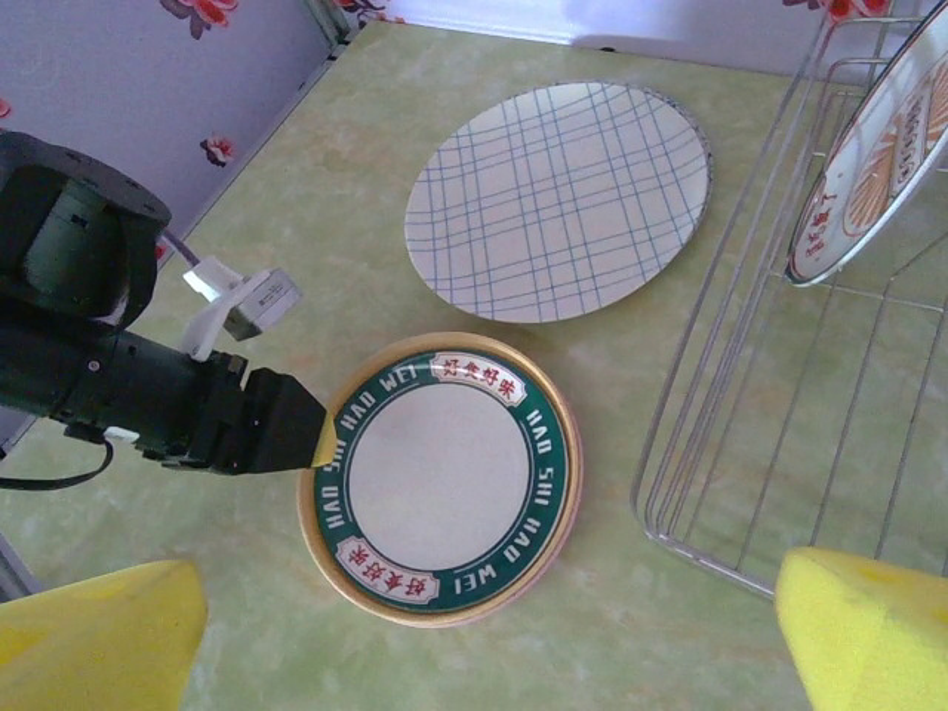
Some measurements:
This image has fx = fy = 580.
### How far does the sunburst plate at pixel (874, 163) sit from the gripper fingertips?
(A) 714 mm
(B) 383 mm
B

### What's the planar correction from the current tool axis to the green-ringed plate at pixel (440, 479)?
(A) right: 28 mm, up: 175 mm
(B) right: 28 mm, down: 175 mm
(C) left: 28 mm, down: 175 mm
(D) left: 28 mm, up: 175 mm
C

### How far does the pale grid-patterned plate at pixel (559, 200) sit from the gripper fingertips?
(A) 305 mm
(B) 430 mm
B

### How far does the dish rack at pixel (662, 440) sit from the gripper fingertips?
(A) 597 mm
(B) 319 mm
B

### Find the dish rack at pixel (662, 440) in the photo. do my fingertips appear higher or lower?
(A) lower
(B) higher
A

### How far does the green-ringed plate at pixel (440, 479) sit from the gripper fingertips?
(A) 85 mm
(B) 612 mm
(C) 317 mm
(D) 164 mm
C

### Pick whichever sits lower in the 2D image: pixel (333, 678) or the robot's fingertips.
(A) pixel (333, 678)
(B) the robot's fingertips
A

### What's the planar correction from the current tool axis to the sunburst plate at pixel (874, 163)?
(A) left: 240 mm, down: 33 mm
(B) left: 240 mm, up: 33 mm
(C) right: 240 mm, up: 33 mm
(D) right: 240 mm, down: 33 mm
C

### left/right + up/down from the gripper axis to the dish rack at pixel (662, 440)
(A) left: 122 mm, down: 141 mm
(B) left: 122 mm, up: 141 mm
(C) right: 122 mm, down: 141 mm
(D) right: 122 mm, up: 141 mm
C

